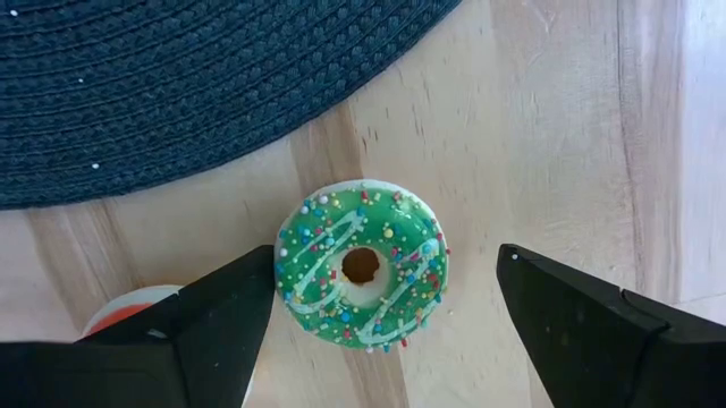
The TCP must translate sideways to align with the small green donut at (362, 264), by 1 cm to the left.
